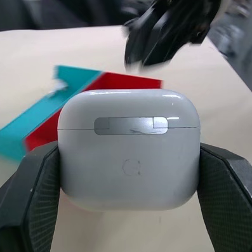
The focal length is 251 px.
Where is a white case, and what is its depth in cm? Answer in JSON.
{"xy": [129, 147], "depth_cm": 8.8}
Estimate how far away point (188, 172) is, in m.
0.088
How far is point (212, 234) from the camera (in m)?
0.081
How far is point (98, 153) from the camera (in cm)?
8.9
